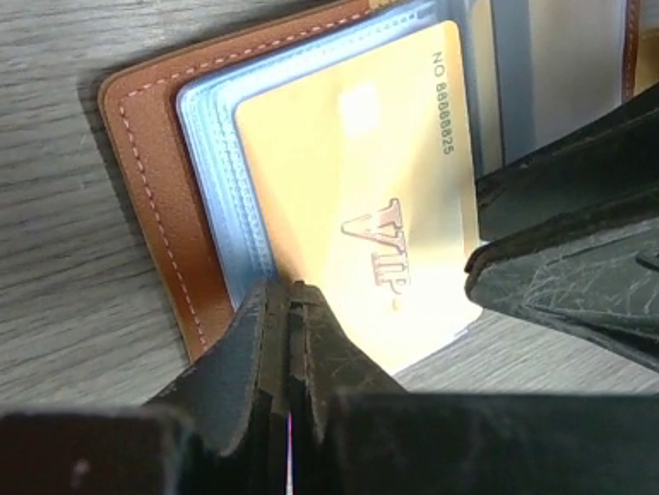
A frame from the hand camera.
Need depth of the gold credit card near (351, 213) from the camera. The gold credit card near (351, 213) appears at a camera distance of 151mm.
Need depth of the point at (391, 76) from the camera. The point at (391, 76) appears at a camera distance of 143mm.
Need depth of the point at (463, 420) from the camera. The point at (463, 420) appears at a camera distance of 35mm.
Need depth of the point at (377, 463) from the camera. The point at (377, 463) appears at a camera distance of 33mm.
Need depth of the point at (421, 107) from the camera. The point at (421, 107) appears at a camera distance of 150mm.
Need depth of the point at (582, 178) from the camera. The point at (582, 178) appears at a camera distance of 162mm.
